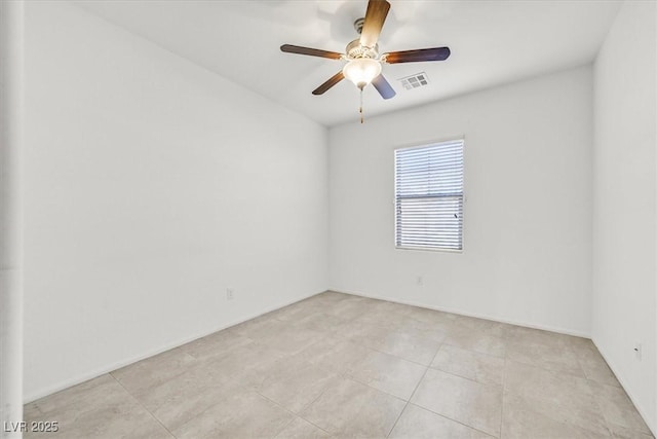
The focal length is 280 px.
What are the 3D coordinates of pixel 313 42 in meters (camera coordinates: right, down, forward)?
(-0.13, -1.53, 2.45)

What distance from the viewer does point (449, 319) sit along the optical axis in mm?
3365

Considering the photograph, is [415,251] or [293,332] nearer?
[293,332]

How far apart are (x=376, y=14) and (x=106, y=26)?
84.0 inches

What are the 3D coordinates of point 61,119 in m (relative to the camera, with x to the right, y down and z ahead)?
(-1.91, -0.71, 2.02)

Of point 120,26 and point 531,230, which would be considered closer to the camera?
point 120,26

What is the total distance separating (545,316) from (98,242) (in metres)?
4.29

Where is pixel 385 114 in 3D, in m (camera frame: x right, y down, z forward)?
(0.83, -1.52, 4.11)

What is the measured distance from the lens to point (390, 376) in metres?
2.16

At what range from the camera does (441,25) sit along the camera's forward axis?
223cm

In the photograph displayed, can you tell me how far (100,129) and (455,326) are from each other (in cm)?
383

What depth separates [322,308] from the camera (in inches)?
148

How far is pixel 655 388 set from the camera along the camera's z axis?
5.20 feet

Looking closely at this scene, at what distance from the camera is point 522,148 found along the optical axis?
3121 millimetres

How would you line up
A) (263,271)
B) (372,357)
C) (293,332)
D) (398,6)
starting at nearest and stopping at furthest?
1. (398,6)
2. (372,357)
3. (293,332)
4. (263,271)

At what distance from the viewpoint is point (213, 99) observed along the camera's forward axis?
9.86 ft

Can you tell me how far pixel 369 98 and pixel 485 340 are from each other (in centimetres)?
303

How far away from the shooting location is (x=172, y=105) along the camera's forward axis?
2.68m

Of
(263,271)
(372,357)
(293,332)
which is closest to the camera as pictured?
(372,357)

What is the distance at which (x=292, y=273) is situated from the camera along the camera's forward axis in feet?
13.2

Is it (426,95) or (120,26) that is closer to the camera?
(120,26)

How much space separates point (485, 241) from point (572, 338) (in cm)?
122

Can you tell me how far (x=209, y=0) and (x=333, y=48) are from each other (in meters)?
1.03
